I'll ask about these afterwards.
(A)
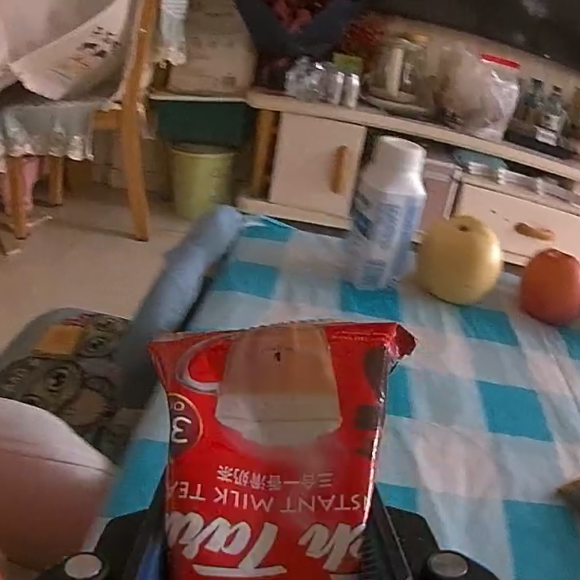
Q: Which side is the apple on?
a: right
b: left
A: a: right
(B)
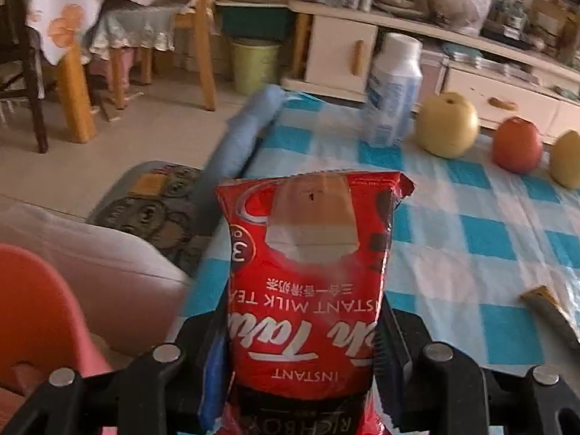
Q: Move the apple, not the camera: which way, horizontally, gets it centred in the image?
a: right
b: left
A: b: left
